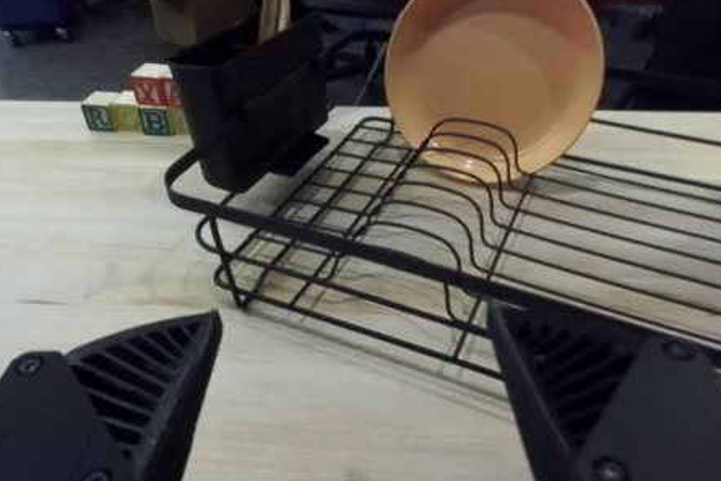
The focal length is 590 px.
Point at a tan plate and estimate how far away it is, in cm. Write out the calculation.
Location: (496, 41)
Endpoints: (385, 80), (601, 80)
Size in pixels = 601 - 385 = 216 px
True size: about 17.6 cm
Depth = focal length * true size / size in pixels = 590 * 17.6 / 216 = 48.1 cm
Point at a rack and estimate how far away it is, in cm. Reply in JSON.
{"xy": [601, 265], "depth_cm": 43.9}
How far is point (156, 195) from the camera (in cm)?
51.9
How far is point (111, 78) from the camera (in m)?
2.805
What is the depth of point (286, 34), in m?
0.451
